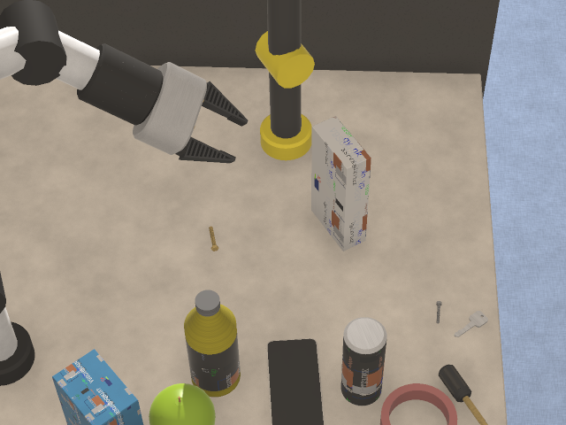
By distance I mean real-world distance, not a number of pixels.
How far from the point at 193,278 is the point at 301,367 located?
21.4 cm

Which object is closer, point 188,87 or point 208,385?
point 188,87

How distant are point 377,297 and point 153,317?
0.309 meters

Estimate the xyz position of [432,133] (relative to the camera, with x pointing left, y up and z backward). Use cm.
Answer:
(-23.0, 12.2, -181.7)

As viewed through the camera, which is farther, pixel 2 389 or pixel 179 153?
pixel 2 389

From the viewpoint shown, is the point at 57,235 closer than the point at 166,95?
No

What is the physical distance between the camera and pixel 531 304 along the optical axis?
2.529 m

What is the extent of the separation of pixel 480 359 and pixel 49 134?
74.9 cm

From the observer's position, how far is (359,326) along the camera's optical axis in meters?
1.438

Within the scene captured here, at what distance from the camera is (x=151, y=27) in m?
1.854

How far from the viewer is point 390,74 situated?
1898 millimetres

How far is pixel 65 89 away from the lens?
1887 mm

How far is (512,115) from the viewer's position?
287.7 centimetres

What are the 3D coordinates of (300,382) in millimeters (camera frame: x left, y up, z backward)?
(-23, -221, -1534)

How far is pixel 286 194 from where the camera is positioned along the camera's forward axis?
1744mm

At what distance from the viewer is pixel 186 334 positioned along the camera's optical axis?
4.750 feet

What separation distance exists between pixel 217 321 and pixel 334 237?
12.36 inches
